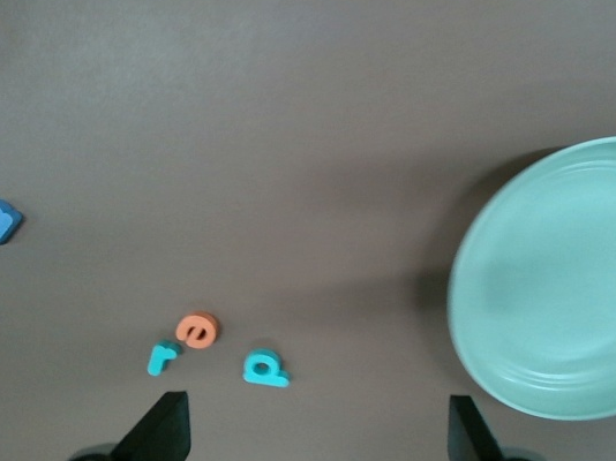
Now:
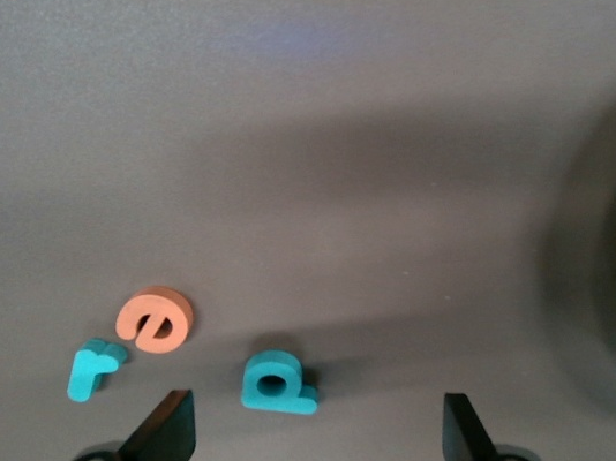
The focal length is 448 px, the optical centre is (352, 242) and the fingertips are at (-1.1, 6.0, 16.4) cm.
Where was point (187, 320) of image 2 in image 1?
[215, 330]
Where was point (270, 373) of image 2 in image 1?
[261, 361]
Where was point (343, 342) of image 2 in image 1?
[303, 344]
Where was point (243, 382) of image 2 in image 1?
[245, 366]
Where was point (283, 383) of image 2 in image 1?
[268, 367]
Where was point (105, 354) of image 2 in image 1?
[169, 348]
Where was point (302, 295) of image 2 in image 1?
[279, 316]
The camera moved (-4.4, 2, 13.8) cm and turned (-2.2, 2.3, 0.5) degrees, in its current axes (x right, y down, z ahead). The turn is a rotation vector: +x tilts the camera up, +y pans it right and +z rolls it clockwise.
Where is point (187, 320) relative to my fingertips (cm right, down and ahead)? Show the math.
Same point in image 1: (215, 330)
Lens distortion: small
Corrected for the turn = (215, 330) rotated by (2.2, -2.3, -0.5) degrees = (197, 315)
Parallax in x = 197 - 187 = 10 px
Pixels from centre = 197 - 352 = -155 px
Depth = (focal length * move right - pixels from centre * move ahead) / parallax = (448 * (-4.4) - (-155) * 13.8) / 10 = (-1971.2 - (-2139)) / 10 = 167.8 / 10 = 16.8 cm
Right of the camera = (x - centre x) * depth / focal length = (187 - 352) * 16.8 / 448 = -6.2 cm
Down from the camera = (y - centre y) * depth / focal length = (320 - 242) * 16.8 / 448 = 2.9 cm
Offset = (right, down, depth) - fingertips = (-6.2, 2.9, 16.8) - (-1.1, 6.0, 16.4) = (-5.1, -3.1, 0.4) cm
If I closed now, would that point be between the fingertips? no
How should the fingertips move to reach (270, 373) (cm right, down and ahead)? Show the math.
Same point in image 1: (261, 361)
Lens distortion: small
Corrected for the turn = (261, 361) rotated by (2.2, -2.3, -0.5) degrees = (244, 345)
Parallax in y = 345 - 373 = -28 px
Pixels from centre = 345 - 242 = 103 px
Depth = (focal length * move down - pixels from centre * move ahead) / parallax = (448 * 2 - 103 * 13.8) / (-28) = (896 - 1421.4) / (-28) = -525.4 / (-28) = 18.8 cm
Right of the camera = (x - centre x) * depth / focal length = (270 - 352) * 18.8 / 448 = -3.4 cm
Down from the camera = (y - centre y) * depth / focal length = (373 - 242) * 18.8 / 448 = 5.5 cm
Offset = (right, down, depth) - fingertips = (-3.4, 5.5, 18.8) - (-1.1, 6.0, 16.4) = (-2.3, -0.5, 2.4) cm
If I closed now, would that point be between the fingertips? no
